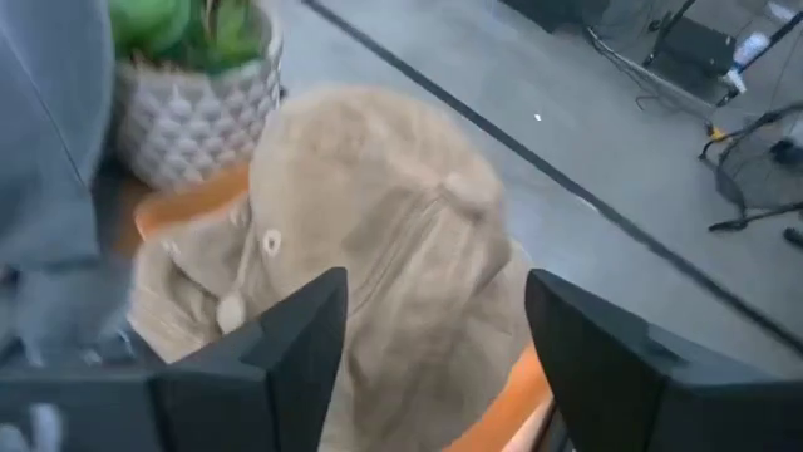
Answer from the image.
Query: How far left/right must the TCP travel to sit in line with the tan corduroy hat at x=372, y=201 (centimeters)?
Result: 2.1 centimeters to the left
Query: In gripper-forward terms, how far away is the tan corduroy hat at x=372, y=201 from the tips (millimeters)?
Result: about 51 millimeters
